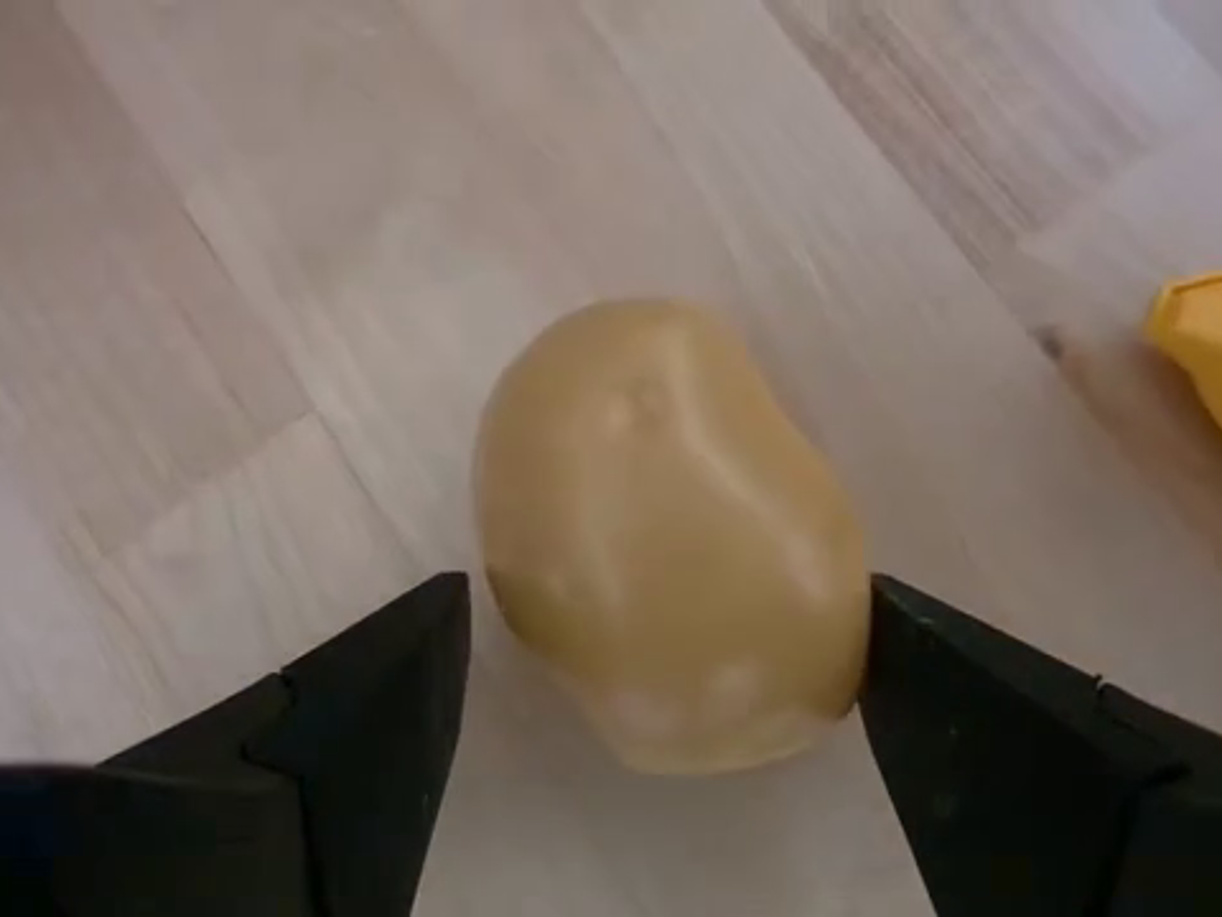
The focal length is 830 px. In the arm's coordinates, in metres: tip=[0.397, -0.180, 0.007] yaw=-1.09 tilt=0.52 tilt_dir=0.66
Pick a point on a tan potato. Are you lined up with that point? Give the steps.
Tan potato: pixel (670, 531)
Spot straight below the gripper: (666, 610)
Offset right in the picture ≈ 0.001 m
Offset up in the picture ≈ 0.008 m
Picture right, in the arm's axes = (cos(yaw), sin(yaw)) = (cos(-1.09), sin(-1.09)) = (0.462, -0.887)
Picture up, in the arm's axes = (-sin(yaw), cos(yaw)) = (0.887, 0.462)
Move = offset right * picture right + offset up * picture up = 0.001 * (0.462, -0.887) + 0.008 * (0.887, 0.462) = (0.008, 0.003) m
New position = tip + move = (0.397, -0.180) + (0.008, 0.003) = (0.405, -0.177) m
Length of the move = sqrt(0.008^2 + 0.003^2) = 0.009 m
Lined up (within 0.02 m)? 0.009 < 0.02, so yes
